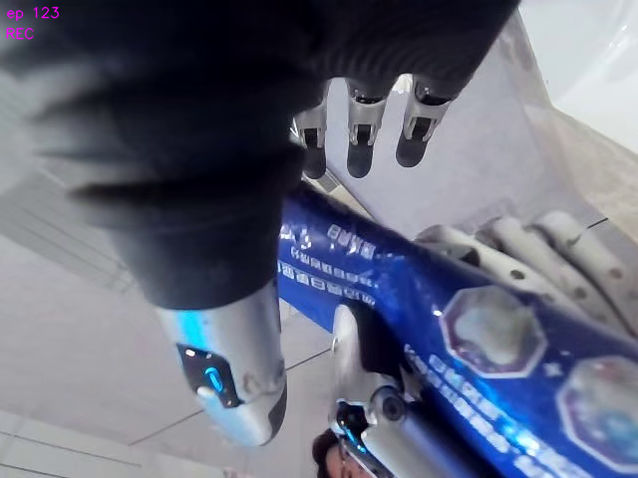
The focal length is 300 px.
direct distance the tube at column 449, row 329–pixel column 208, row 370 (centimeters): 5.8
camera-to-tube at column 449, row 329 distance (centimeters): 7.5
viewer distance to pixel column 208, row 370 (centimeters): 6.5
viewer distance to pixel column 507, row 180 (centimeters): 52.1
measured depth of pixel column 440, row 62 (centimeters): 6.7
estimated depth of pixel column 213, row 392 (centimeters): 6.8
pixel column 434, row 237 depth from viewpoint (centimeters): 11.0
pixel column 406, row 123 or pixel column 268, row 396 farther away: pixel column 406, row 123
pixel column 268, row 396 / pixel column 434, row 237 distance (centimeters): 7.8
